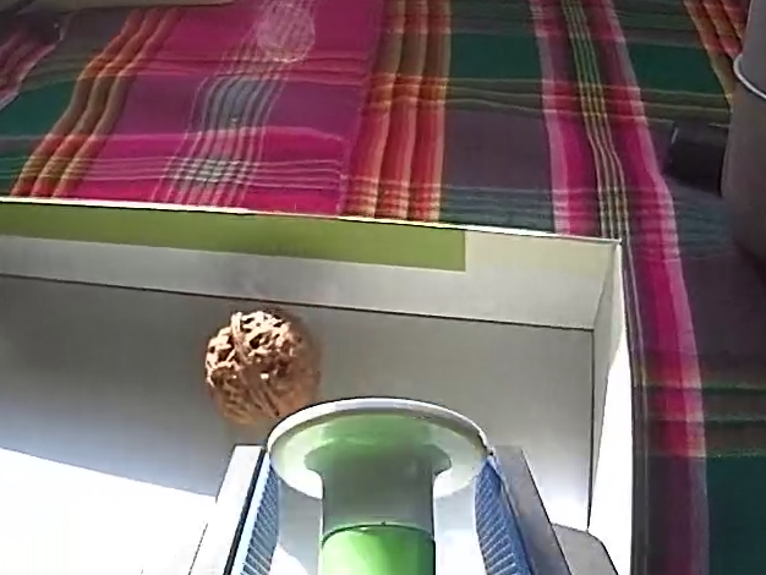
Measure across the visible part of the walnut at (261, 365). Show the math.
Actual size ≈ 2.7 cm
Edges: (213, 401), (306, 333)
Size in pixels = √((306 − 213)² + (401 − 333)²) = 115 px
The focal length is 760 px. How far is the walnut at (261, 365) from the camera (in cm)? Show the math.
Distance from the camera = focal length × actual size ÷ size in pixels = 760 × 2.7 ÷ 115 = 17.8 cm
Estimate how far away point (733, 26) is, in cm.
30.0
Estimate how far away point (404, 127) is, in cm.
26.1
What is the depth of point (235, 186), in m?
0.245
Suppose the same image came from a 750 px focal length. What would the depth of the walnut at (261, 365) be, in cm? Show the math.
Distance from the camera = focal length × actual size ÷ size in pixels = 750 × 2.7 ÷ 115 = 17.6 cm
